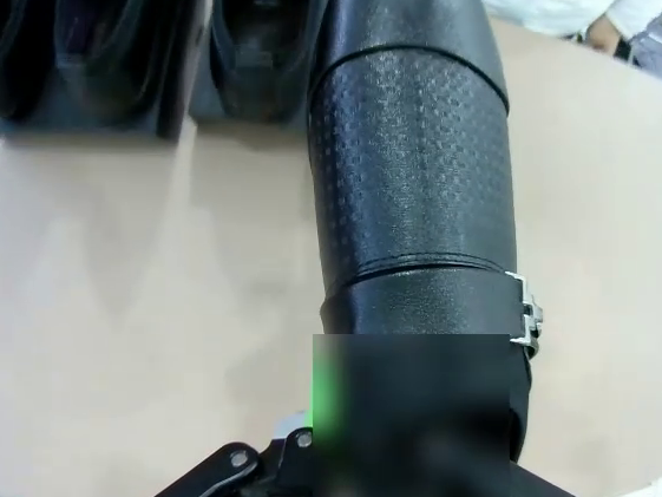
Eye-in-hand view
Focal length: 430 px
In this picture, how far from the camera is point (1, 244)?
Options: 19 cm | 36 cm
36 cm
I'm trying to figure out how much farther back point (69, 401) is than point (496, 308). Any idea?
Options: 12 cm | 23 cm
23 cm
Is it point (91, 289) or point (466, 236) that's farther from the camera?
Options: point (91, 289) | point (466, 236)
point (91, 289)
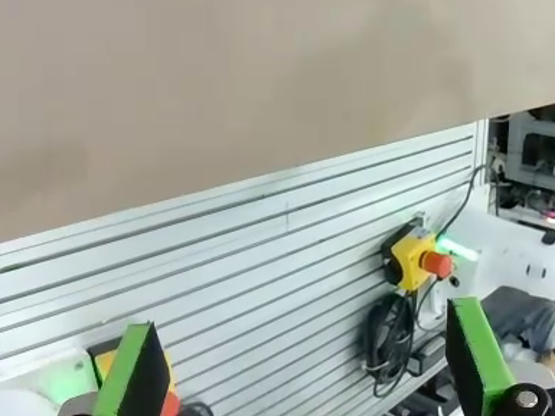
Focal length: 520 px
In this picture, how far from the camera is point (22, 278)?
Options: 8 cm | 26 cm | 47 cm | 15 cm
47 cm
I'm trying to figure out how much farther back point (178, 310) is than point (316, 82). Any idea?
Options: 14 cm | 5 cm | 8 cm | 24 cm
14 cm
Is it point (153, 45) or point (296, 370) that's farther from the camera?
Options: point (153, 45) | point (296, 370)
point (296, 370)
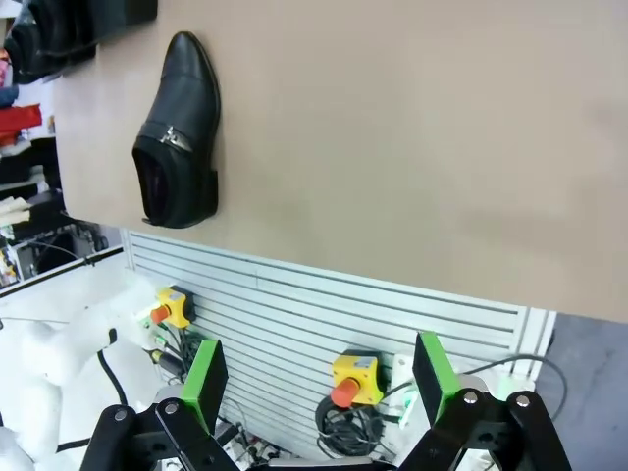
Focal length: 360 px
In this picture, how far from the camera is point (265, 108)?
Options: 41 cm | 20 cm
41 cm
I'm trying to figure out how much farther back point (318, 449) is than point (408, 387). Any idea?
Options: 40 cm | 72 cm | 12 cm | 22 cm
22 cm
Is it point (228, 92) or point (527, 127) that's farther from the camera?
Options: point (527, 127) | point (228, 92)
point (228, 92)
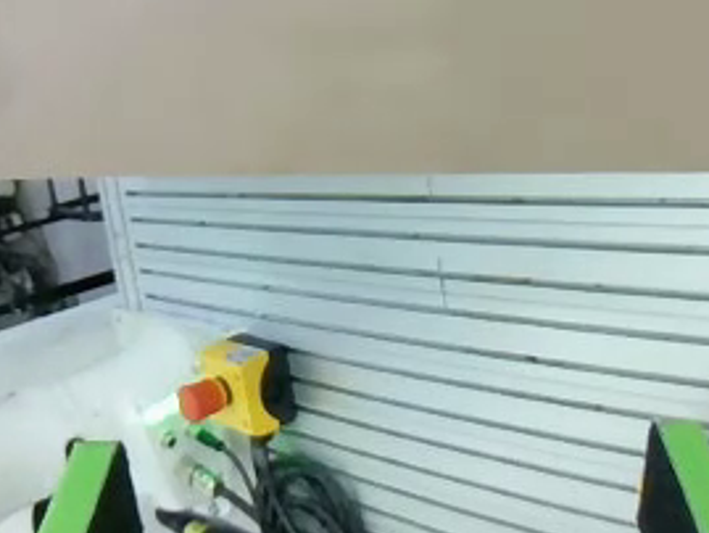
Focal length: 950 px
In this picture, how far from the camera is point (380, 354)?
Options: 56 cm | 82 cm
82 cm
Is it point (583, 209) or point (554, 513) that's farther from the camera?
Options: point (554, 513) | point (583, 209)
point (554, 513)
